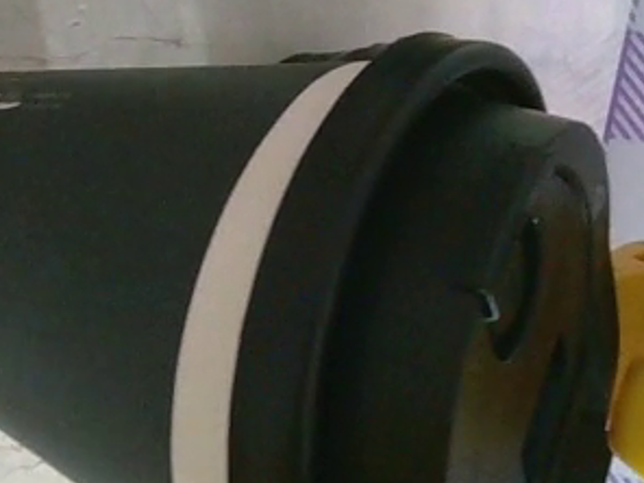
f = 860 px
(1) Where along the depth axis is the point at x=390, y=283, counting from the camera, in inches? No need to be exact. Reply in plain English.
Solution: The point at x=390, y=283 lies at roughly 4 in from the camera.
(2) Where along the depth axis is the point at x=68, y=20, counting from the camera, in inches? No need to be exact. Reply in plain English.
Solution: The point at x=68, y=20 lies at roughly 8 in from the camera.
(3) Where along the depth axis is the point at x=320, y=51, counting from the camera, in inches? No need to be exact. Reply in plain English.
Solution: The point at x=320, y=51 lies at roughly 11 in from the camera.
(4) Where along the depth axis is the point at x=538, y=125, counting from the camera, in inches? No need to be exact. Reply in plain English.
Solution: The point at x=538, y=125 lies at roughly 4 in from the camera.
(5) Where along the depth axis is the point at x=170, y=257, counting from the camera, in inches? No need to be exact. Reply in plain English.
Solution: The point at x=170, y=257 lies at roughly 4 in from the camera.
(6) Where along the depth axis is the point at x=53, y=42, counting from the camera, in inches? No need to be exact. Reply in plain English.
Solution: The point at x=53, y=42 lies at roughly 7 in from the camera.
